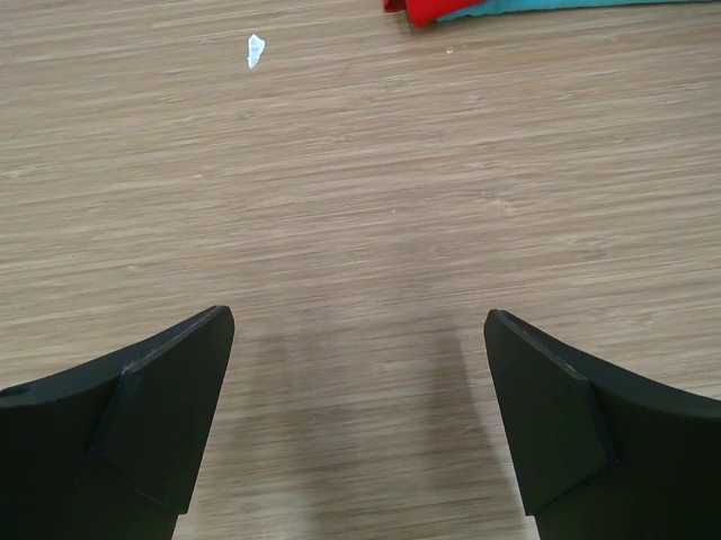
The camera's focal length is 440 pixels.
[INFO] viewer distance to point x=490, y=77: 249 mm.
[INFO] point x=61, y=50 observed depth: 277 mm.
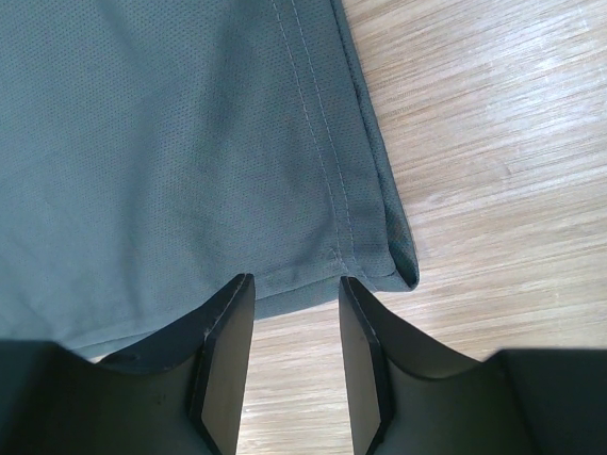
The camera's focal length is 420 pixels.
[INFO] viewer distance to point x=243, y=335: 121 mm.
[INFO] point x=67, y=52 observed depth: 165 mm.
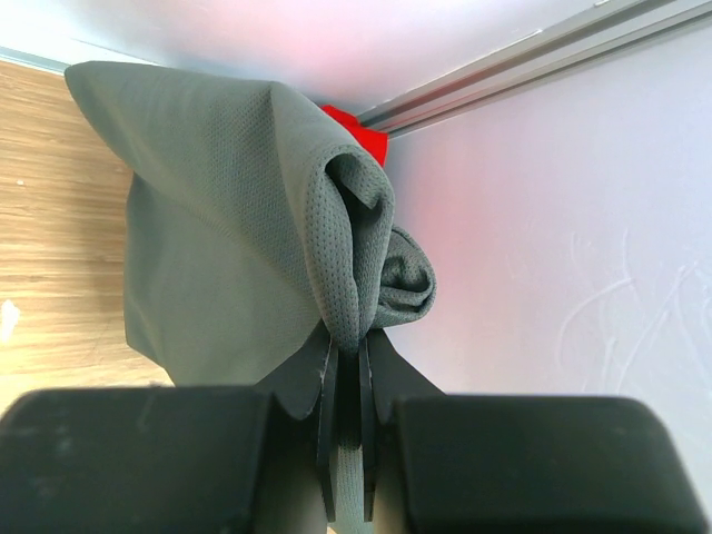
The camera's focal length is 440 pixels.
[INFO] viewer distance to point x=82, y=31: 330 mm.
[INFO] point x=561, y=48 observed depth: 335 mm.
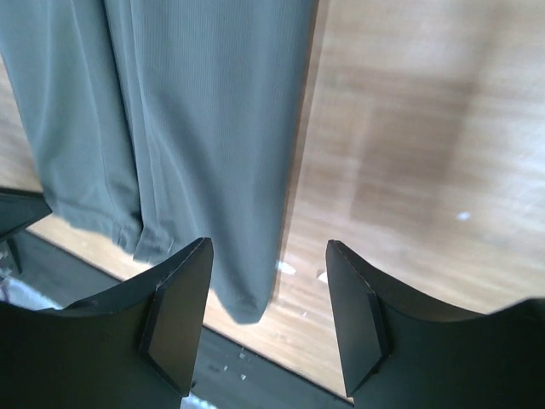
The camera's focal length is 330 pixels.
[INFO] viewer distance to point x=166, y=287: 88 mm.
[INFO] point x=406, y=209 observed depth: 149 mm.
